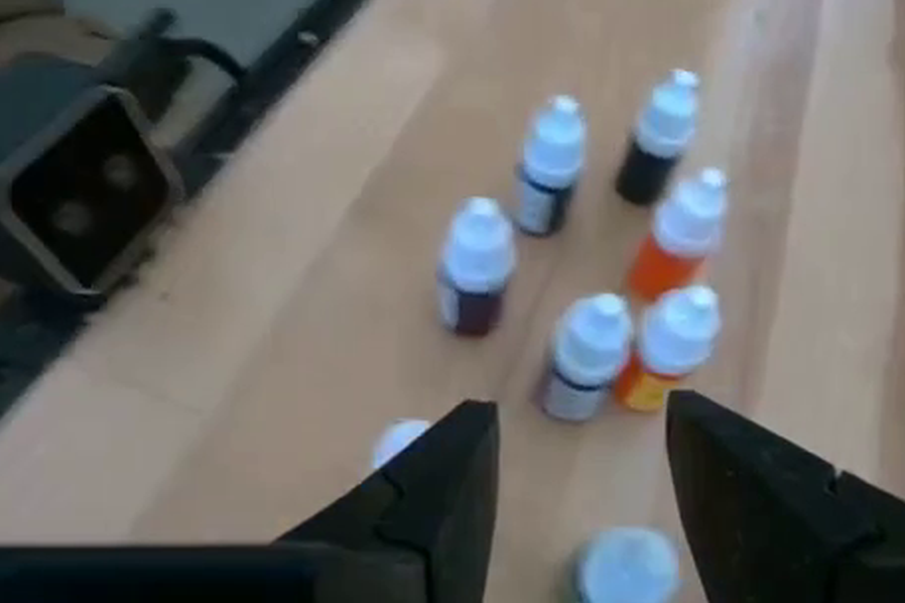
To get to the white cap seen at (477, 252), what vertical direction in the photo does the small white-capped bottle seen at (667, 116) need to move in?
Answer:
down
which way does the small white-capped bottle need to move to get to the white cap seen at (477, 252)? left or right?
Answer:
left
